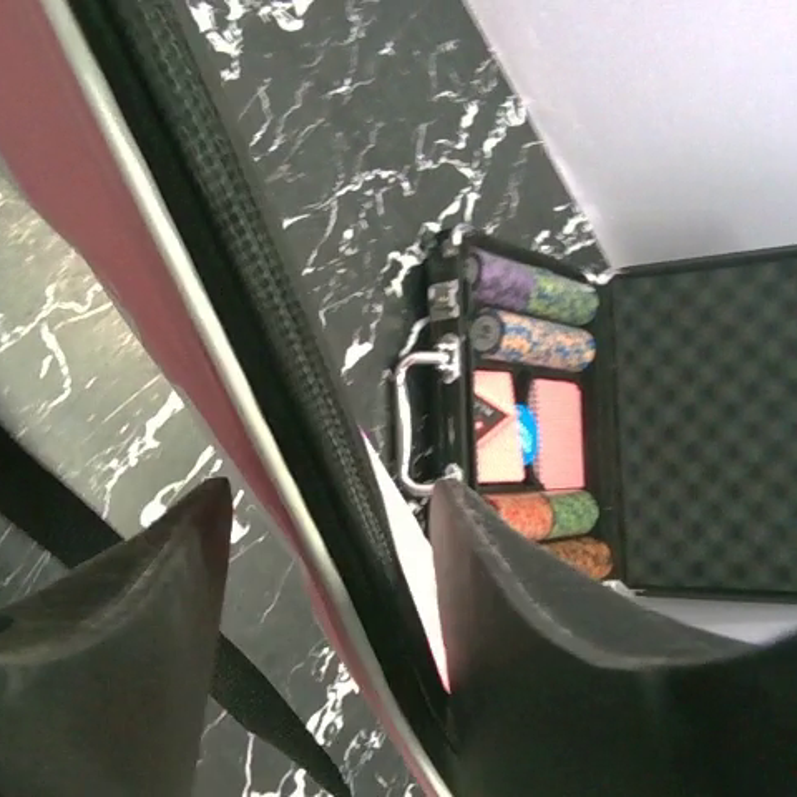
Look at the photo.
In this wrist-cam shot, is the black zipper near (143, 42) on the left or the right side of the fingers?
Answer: left
